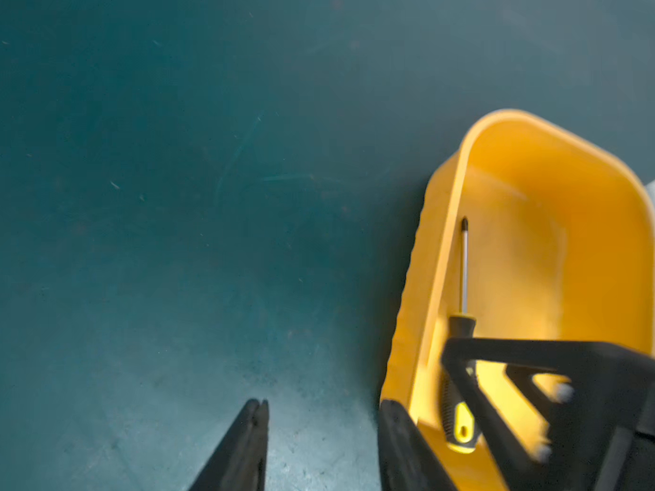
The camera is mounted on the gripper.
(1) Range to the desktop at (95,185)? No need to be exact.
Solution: 20 cm.
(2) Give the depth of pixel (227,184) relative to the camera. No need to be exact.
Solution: 22 cm.
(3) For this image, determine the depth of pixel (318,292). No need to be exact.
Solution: 22 cm.
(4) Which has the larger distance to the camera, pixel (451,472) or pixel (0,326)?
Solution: Pixel (451,472).
